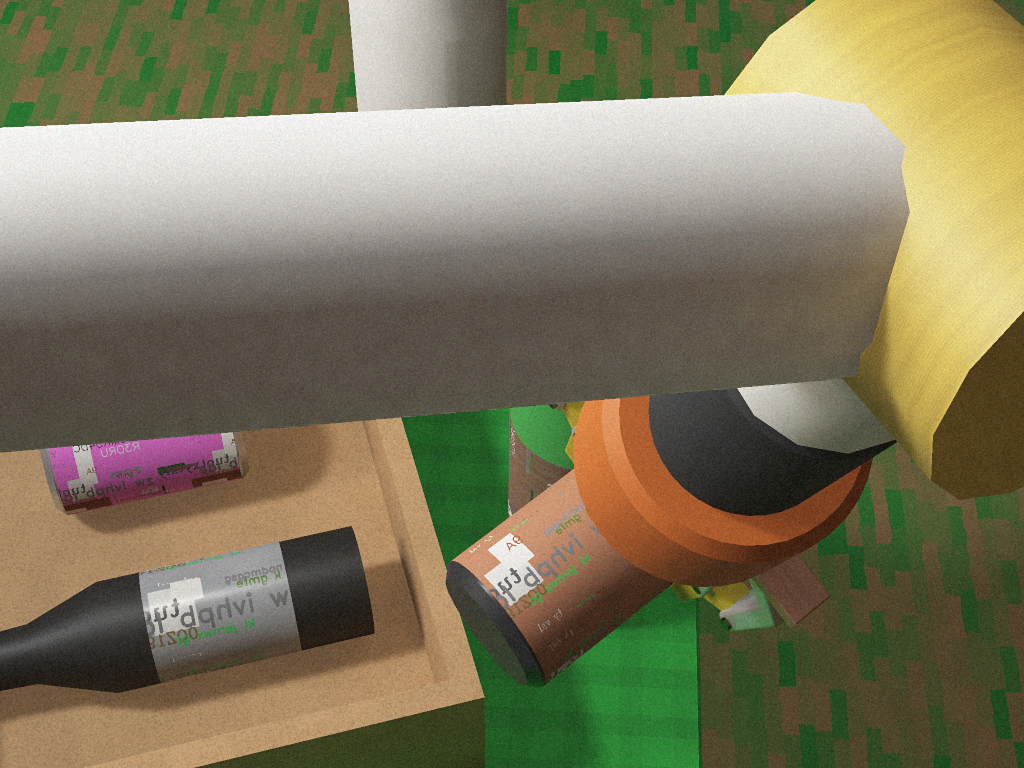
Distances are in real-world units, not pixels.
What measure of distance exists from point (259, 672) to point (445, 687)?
5.34 inches

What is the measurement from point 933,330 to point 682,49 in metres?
2.207

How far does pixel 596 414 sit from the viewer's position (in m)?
0.433

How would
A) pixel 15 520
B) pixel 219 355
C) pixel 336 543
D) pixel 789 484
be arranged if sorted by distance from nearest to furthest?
pixel 219 355 < pixel 789 484 < pixel 336 543 < pixel 15 520

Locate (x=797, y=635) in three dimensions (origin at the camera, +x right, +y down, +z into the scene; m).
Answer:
(0.314, 0.277, 1.734)

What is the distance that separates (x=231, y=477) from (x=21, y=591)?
0.133m

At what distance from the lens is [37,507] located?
926mm

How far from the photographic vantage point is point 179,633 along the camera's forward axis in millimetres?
813

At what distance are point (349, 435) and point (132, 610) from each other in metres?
0.198

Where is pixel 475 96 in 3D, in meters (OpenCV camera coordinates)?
(-0.020, -0.161, 0.883)

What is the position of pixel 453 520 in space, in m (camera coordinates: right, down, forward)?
(-0.034, 0.080, 0.927)

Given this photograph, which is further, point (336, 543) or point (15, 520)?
point (15, 520)

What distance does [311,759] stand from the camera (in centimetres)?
76.7

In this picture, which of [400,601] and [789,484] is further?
[400,601]

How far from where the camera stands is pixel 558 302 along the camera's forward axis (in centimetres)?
24.9

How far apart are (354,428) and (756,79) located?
0.700 meters

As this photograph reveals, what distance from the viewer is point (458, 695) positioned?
768 millimetres

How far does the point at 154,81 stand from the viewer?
2335 millimetres

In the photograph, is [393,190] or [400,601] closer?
[393,190]

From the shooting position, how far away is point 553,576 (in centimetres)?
52.2

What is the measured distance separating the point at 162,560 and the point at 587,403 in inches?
19.94

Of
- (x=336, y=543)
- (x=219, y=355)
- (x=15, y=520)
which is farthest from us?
(x=15, y=520)

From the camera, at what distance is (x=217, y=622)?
81.6 cm
